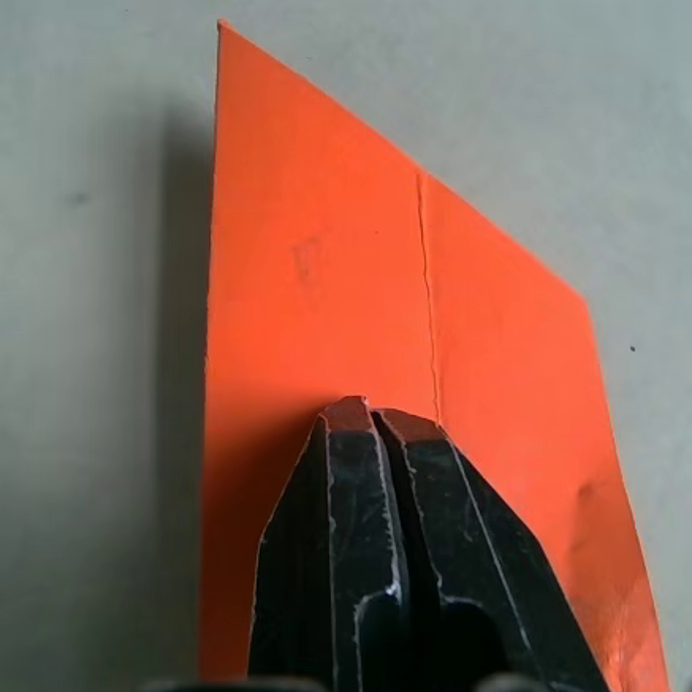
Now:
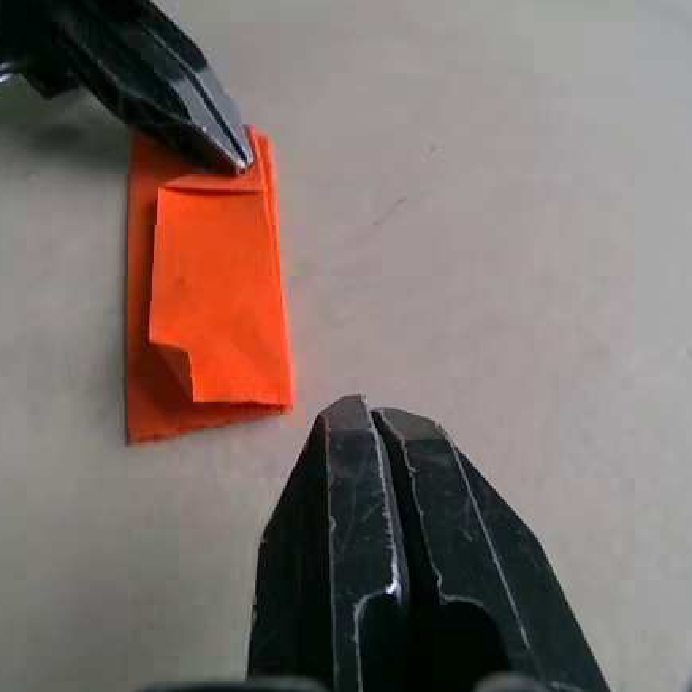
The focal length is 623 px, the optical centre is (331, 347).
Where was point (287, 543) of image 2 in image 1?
on the gripper
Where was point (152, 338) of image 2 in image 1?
moved
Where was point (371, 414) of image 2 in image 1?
on the gripper
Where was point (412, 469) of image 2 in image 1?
on the gripper
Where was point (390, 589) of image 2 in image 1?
on the gripper
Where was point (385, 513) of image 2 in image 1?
on the gripper
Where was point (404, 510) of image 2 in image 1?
on the gripper
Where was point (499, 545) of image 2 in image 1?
on the gripper
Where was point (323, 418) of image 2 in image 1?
on the gripper
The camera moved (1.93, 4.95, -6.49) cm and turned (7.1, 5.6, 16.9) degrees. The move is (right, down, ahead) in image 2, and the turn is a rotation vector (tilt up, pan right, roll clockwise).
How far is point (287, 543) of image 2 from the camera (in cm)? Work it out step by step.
In image 1: it moves with the camera, so can't triangulate
Estimated depth ~ 6.6 cm
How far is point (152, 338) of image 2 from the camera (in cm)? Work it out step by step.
In image 1: it moved, so can't triangulate
Estimated depth ~ 15.4 cm
